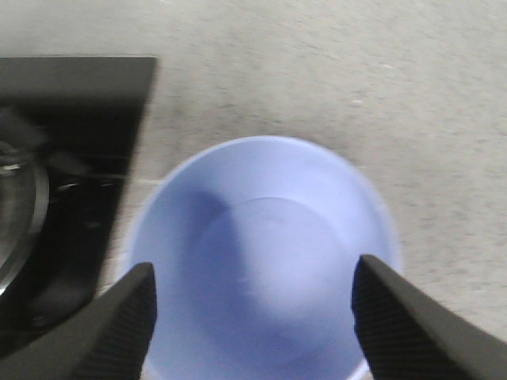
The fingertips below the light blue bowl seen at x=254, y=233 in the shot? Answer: yep
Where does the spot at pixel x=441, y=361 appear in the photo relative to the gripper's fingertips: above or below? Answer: below
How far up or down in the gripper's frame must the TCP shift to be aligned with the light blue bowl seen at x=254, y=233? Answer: down 6.1 cm
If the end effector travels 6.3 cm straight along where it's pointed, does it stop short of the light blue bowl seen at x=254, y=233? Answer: yep
